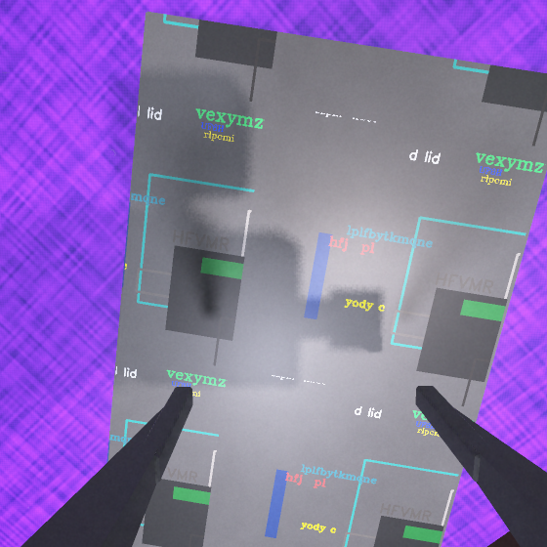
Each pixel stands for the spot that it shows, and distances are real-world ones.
distance the point at (x=429, y=491) to the point at (x=273, y=406): 0.085 metres
distance from camera to the book at (x=315, y=277): 0.156 metres
the point at (x=165, y=355) range from camera: 0.164 metres
the point at (x=173, y=383) z distance from camera: 0.166 metres
camera depth of the point at (x=538, y=292): 0.163 metres
measured distance the point at (x=173, y=383) to the point at (x=538, y=292): 0.172 metres
depth of the point at (x=273, y=406): 0.167 metres
